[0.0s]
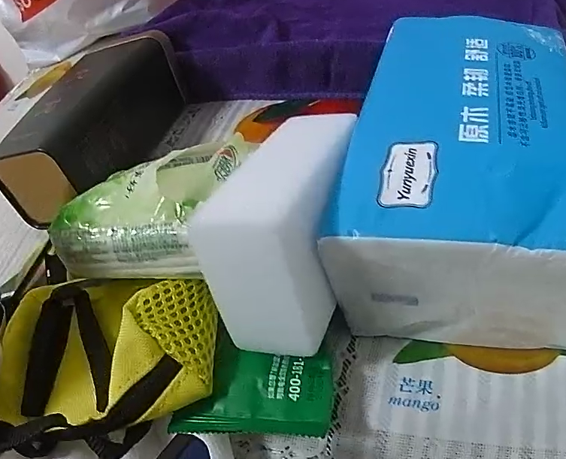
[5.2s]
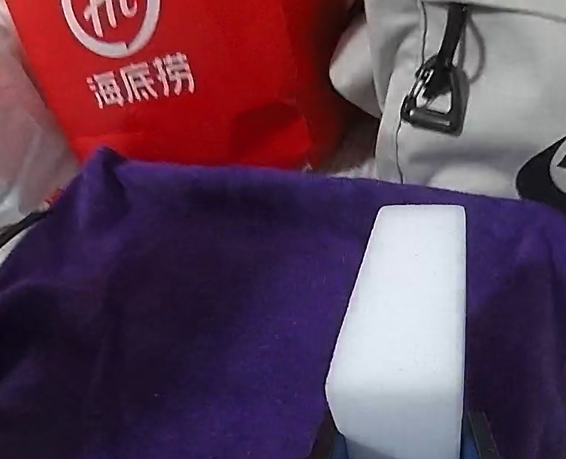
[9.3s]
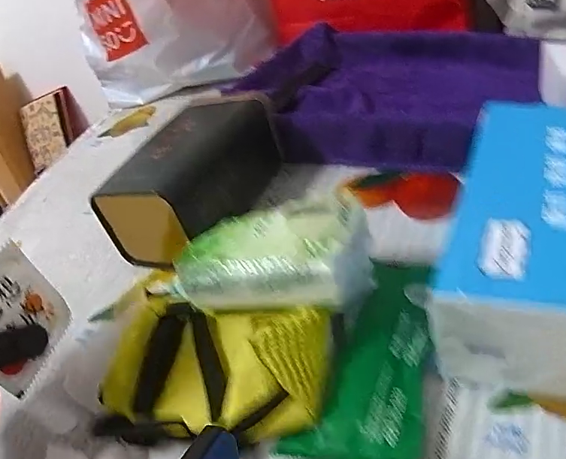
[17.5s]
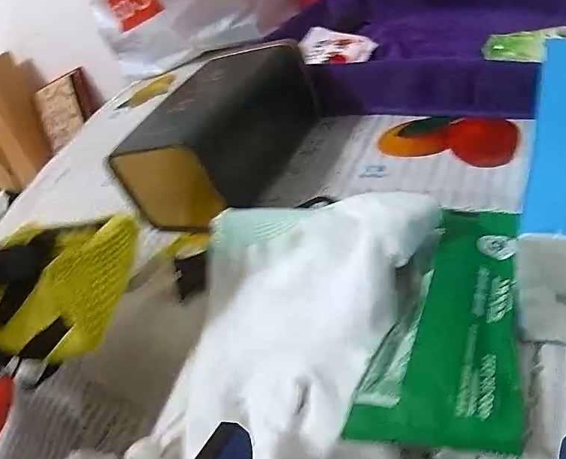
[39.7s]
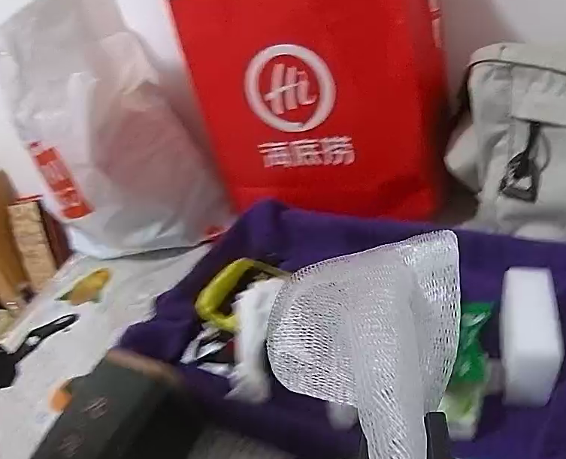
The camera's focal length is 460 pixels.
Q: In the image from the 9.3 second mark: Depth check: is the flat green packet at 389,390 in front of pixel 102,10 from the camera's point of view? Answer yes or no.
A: Yes.
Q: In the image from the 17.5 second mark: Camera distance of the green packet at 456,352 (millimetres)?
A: 138
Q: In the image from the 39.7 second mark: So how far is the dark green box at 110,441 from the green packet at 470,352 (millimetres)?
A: 229
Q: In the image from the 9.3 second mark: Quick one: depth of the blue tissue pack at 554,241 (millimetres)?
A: 147
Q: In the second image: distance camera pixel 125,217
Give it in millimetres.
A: 328
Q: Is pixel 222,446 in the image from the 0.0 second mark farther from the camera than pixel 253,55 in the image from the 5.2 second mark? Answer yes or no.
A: No.
